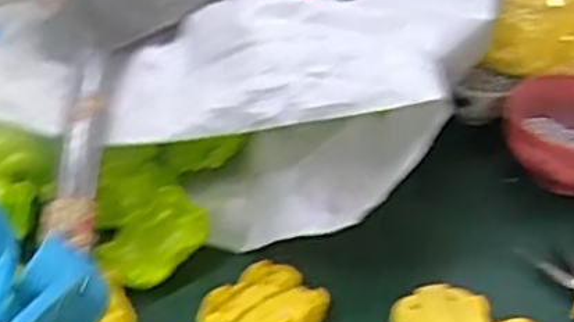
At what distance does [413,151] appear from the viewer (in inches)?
21.42

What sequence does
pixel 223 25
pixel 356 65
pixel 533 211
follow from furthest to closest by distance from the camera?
1. pixel 533 211
2. pixel 223 25
3. pixel 356 65

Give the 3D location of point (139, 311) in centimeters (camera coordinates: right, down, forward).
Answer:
(-10.6, 10.9, 58.7)

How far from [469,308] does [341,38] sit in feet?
0.689

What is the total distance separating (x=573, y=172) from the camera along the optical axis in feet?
2.219

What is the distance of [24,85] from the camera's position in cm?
67.8

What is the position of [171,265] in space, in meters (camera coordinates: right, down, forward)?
(-0.087, 0.079, 0.614)

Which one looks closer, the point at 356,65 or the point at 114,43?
the point at 356,65

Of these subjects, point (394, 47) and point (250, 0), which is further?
point (250, 0)

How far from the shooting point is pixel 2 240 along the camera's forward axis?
460 mm

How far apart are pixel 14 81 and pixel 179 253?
8.28 inches

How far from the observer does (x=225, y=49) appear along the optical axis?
588mm

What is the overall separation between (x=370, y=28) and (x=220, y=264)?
0.215 metres

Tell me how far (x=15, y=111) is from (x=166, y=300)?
0.206 metres

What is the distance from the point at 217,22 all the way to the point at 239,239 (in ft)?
0.588

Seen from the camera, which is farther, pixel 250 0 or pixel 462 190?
pixel 462 190

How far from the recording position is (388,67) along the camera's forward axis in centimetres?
54.5

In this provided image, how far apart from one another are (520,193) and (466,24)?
0.189m

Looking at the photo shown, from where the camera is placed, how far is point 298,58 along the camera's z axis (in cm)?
55.2

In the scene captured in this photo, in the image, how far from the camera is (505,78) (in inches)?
30.00

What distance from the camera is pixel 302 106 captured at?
0.541 m

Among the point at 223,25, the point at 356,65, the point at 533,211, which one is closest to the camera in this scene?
the point at 356,65

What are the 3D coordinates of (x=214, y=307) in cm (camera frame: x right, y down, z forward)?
(-5.1, 10.4, 57.9)
